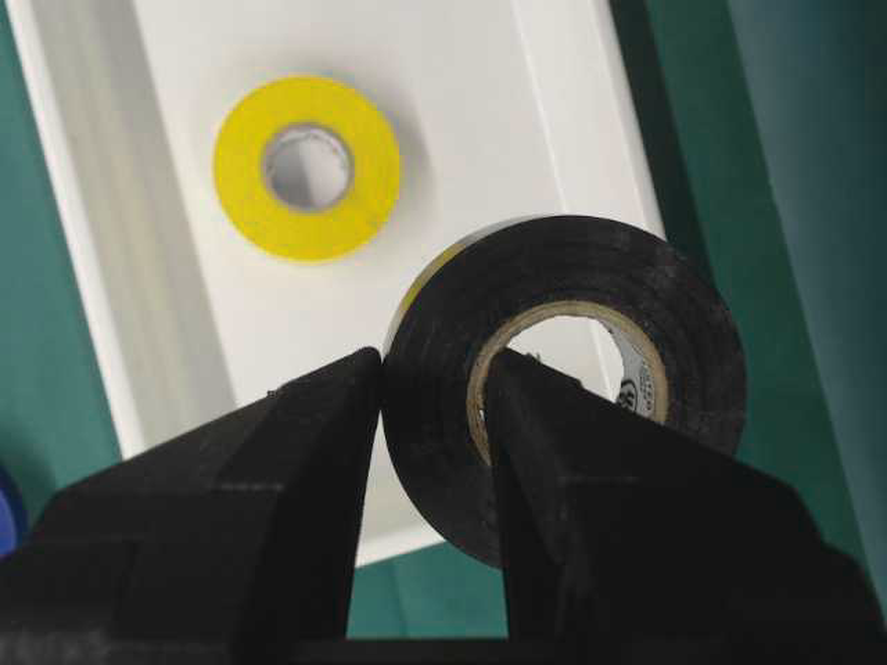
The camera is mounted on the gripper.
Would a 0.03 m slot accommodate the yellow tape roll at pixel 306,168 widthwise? No.
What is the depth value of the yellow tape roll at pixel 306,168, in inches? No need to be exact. ~14 in.
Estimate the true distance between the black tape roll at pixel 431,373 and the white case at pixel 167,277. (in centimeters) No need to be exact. ~24 cm.
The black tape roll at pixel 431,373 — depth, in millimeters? ~150 mm.
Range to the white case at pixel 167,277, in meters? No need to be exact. ~0.36 m.
